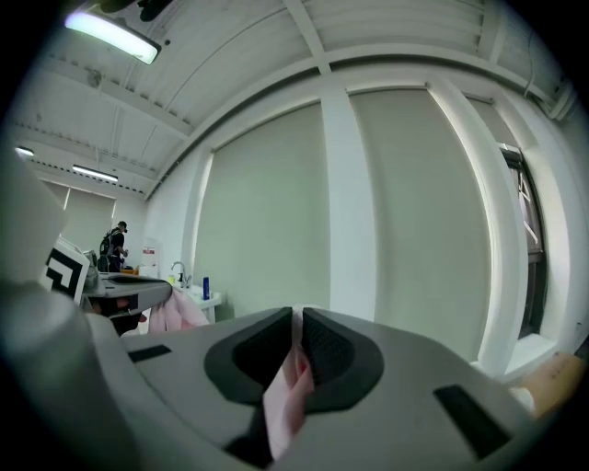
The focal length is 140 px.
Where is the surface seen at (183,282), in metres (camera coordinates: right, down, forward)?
(-1.096, 0.418, 1.091)

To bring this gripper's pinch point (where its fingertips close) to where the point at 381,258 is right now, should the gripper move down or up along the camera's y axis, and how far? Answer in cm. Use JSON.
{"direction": "down", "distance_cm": 4.6}

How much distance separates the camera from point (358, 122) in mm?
800

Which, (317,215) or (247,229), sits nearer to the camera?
(317,215)

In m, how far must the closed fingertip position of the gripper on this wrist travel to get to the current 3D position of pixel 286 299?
0.845

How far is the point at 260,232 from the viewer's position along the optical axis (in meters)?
1.035

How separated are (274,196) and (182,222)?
48.76 inches

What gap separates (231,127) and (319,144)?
45.84 inches

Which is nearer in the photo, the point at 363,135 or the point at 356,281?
the point at 356,281

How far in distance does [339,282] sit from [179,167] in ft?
9.665

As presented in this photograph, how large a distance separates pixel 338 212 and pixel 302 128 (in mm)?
922

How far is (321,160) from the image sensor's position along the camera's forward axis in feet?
2.964

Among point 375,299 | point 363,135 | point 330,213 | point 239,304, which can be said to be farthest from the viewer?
point 239,304

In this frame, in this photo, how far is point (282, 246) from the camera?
939mm

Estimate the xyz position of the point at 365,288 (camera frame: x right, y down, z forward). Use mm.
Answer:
(306, 217, 561)

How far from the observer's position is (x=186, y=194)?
1.433 meters

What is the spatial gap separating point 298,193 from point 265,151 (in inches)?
24.41

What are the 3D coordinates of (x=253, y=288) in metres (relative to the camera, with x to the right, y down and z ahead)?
(-0.329, 0.371, 0.997)

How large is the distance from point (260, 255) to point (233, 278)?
35.9cm

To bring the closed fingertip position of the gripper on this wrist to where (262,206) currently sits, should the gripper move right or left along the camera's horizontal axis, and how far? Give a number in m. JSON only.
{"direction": "left", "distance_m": 0.262}

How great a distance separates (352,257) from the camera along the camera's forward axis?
60.5 centimetres

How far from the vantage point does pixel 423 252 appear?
58.1 cm

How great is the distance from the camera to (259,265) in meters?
0.999

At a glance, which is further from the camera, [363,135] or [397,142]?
[363,135]

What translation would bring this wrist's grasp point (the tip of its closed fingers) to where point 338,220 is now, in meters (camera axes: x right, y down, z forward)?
(0.208, -0.147, 0.548)

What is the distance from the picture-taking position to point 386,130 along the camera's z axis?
70.9cm

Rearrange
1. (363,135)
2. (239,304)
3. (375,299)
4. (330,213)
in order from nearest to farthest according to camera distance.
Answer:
(375,299) < (330,213) < (363,135) < (239,304)
